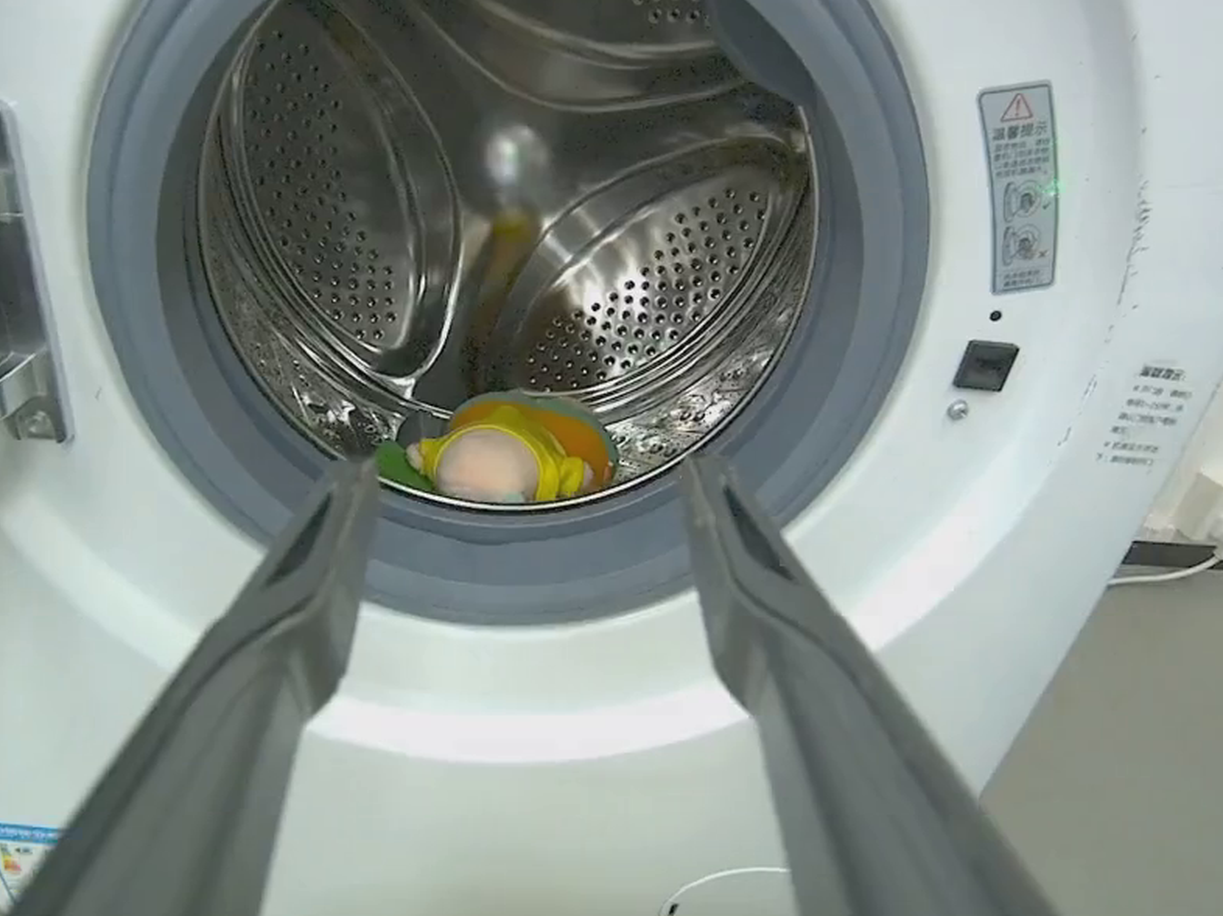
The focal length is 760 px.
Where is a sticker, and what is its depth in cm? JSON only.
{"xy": [1015, 109], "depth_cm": 27.8}
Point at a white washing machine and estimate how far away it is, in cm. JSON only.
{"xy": [836, 67], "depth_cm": 26.9}
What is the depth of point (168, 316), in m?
0.320
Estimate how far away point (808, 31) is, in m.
0.263
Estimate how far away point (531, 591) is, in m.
0.387
